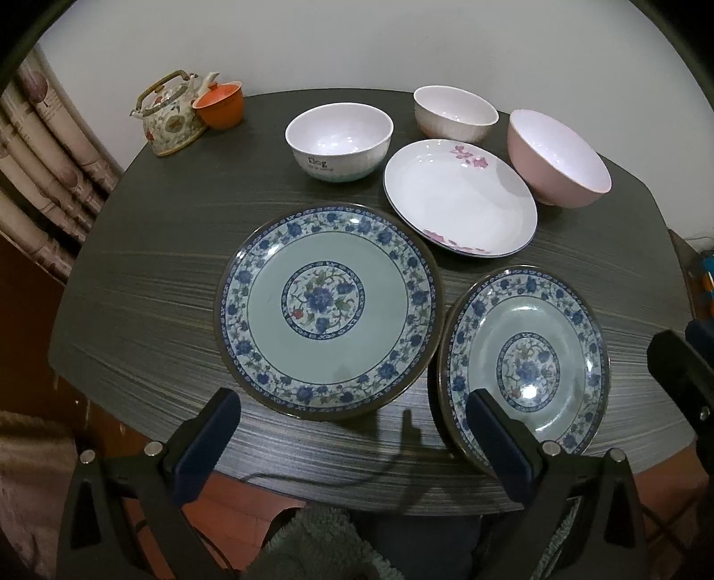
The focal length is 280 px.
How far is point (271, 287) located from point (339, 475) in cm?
18.6

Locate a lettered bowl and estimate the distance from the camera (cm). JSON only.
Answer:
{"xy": [339, 140], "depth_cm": 31.3}

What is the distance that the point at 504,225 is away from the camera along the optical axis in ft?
0.912

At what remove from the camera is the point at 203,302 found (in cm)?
26.7

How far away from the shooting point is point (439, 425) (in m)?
0.219

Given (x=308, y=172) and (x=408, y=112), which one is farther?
(x=408, y=112)

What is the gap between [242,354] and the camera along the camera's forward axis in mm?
232

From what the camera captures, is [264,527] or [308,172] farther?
[264,527]

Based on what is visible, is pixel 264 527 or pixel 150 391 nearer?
pixel 150 391

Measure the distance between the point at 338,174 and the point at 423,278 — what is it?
0.484 feet

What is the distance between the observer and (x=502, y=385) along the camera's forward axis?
0.226 meters

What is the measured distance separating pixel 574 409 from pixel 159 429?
437 mm

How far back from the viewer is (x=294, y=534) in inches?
8.41

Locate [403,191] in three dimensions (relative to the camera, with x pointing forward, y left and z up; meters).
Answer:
(0.291, -0.052, 0.132)

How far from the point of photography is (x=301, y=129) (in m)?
0.293

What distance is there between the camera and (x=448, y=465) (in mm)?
205

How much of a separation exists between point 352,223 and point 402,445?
21.7 cm

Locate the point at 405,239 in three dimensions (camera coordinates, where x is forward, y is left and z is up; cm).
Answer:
(25.9, -4.7, 6.6)
